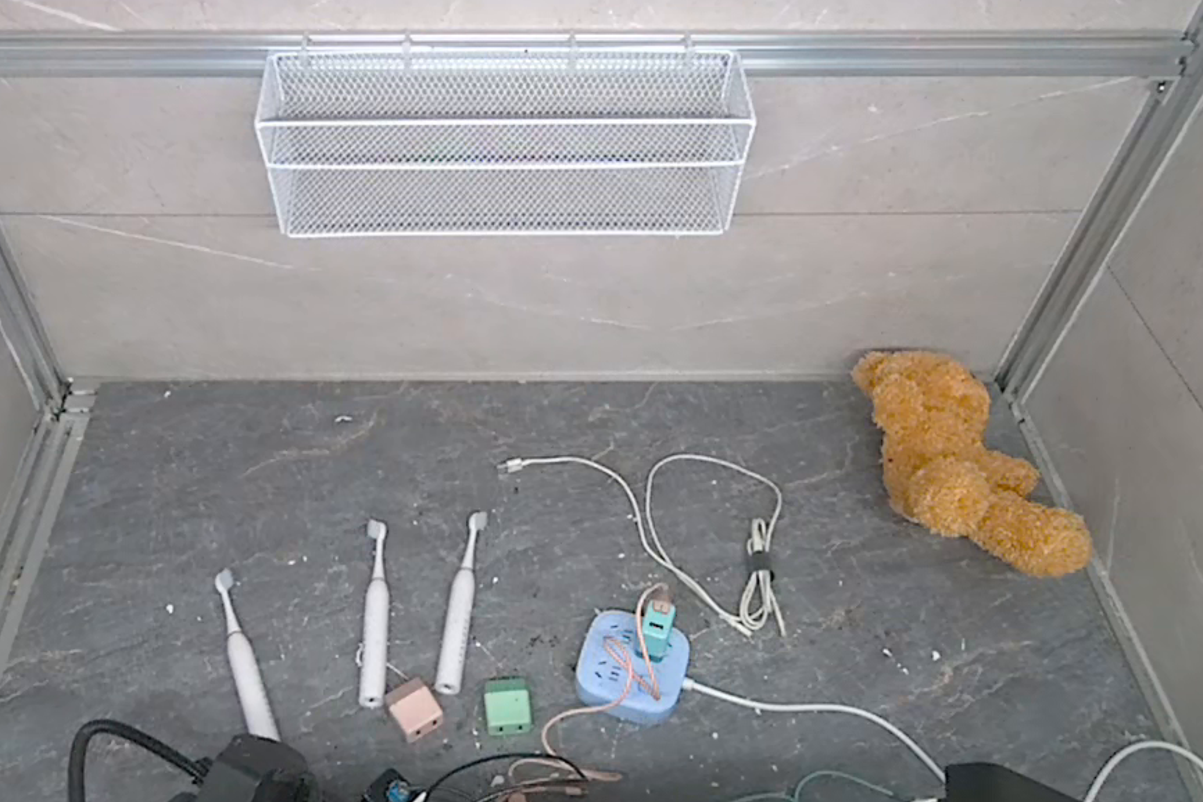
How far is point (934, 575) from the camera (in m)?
1.07
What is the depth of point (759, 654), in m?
1.00
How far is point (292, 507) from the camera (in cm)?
112.2
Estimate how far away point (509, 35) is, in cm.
91.7
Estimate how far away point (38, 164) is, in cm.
103.8
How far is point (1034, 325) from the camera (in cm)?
119.1
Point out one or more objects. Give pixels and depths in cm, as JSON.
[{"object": "pink charger plug", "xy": [416, 712], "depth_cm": 93.8}, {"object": "white wire mesh basket", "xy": [351, 126], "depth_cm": 87.4}, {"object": "brown teddy bear", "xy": [933, 415], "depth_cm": 108.4}]
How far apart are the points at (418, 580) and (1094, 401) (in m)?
0.78
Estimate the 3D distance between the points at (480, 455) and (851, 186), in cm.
49.3
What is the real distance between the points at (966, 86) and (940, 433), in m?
0.34
